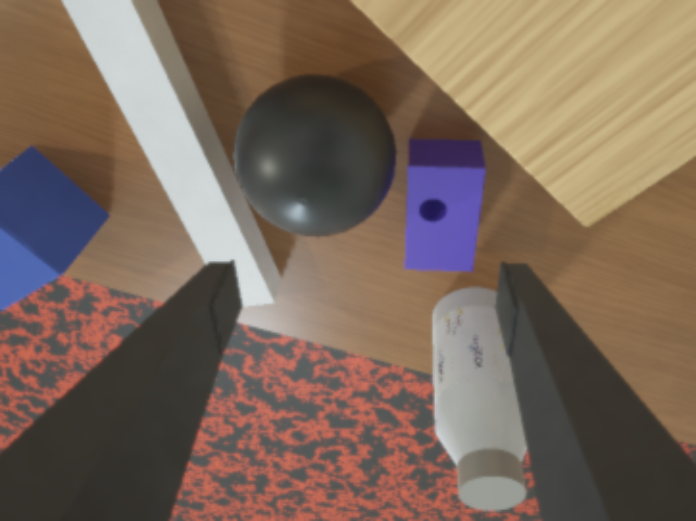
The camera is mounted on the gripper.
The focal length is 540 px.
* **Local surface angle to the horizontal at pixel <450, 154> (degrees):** 90
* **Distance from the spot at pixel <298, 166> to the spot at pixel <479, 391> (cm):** 14.0
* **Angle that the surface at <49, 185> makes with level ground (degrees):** 90
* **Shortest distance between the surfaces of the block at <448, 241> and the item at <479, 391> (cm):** 3.5
